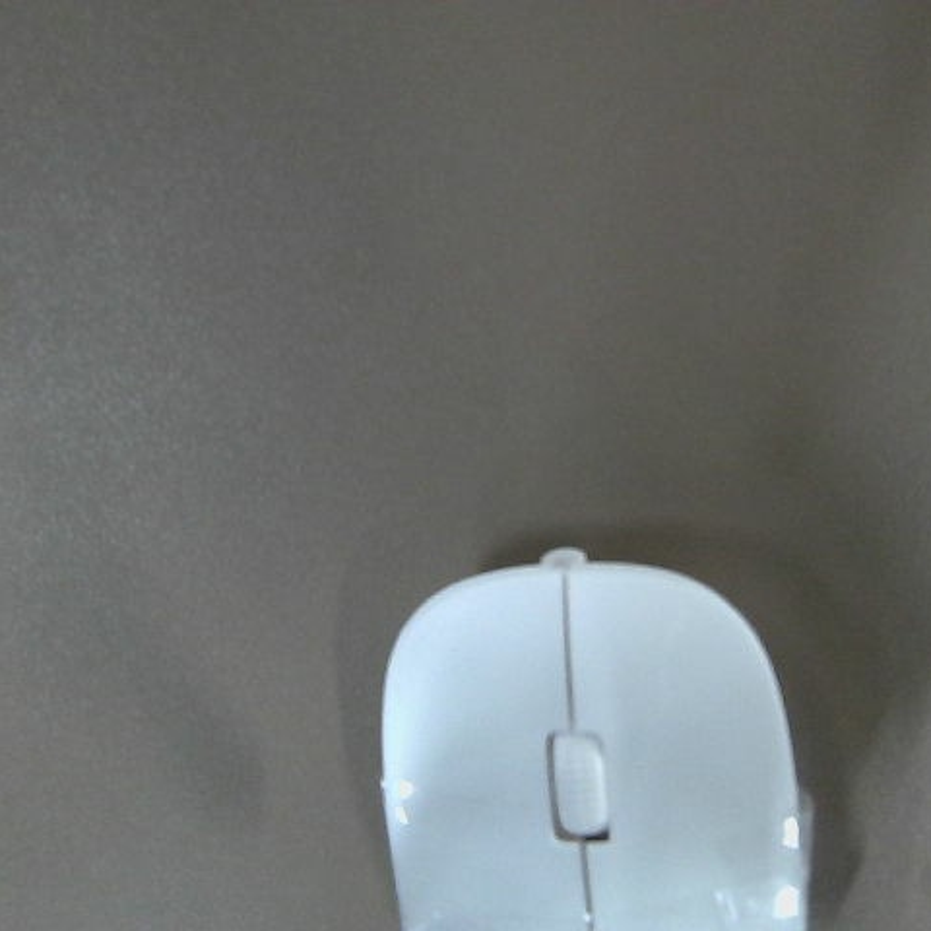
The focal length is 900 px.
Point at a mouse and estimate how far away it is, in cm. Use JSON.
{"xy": [590, 761], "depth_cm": 12.6}
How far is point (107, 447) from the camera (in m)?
0.137
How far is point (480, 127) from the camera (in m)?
0.111
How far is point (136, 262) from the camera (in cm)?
12.5
